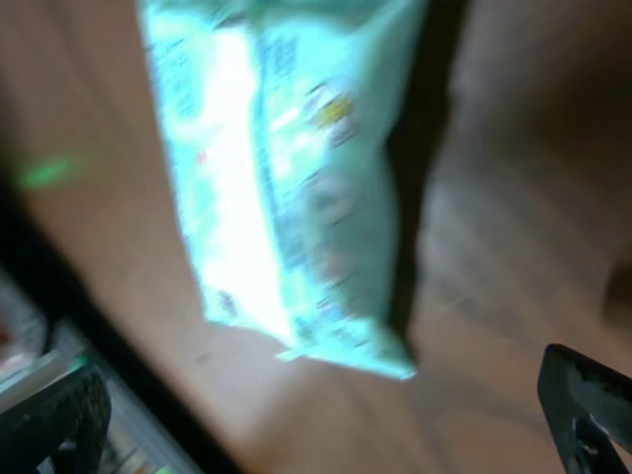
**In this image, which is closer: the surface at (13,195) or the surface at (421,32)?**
surface at (421,32)

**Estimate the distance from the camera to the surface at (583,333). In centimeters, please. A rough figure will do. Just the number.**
11

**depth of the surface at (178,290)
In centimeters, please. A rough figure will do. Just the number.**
21

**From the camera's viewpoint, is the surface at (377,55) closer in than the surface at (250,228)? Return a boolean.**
true

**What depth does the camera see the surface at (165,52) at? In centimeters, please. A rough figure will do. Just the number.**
11

